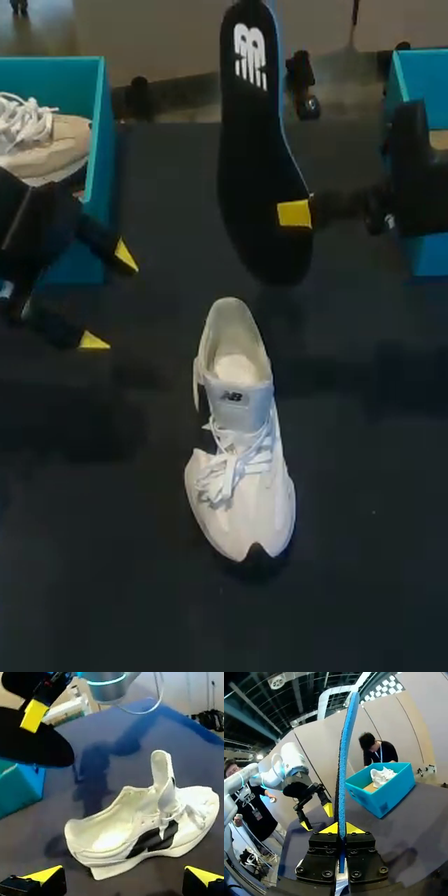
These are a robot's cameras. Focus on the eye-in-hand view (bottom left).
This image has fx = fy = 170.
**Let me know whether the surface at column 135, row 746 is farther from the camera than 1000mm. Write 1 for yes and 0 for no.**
0

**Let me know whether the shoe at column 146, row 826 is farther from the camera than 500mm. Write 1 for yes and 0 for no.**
0

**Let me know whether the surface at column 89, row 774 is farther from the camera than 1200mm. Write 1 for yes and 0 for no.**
0

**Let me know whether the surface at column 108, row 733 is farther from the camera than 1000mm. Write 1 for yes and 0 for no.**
0

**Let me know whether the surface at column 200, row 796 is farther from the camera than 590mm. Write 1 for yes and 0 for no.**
0

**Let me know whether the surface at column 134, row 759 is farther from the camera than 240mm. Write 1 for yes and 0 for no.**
1

